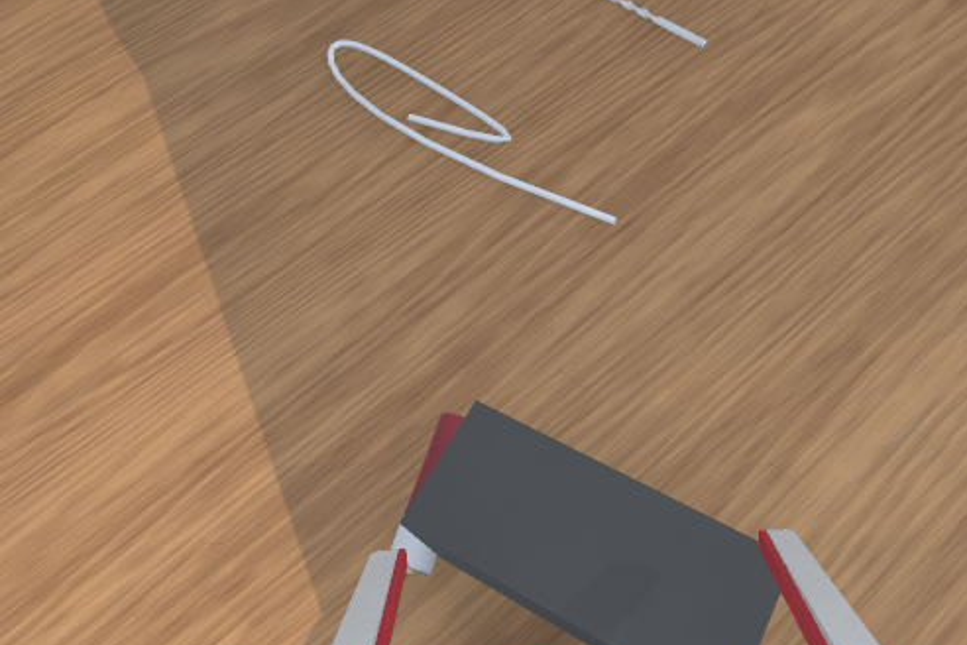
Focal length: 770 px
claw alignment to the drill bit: Right by 51 millimetres, up by 123 millimetres.
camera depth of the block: 194 millimetres.
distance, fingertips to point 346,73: 268 millimetres.
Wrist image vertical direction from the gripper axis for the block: Down.
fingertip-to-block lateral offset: Right by 6 millimetres.
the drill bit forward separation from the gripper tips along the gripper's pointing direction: 221 millimetres.
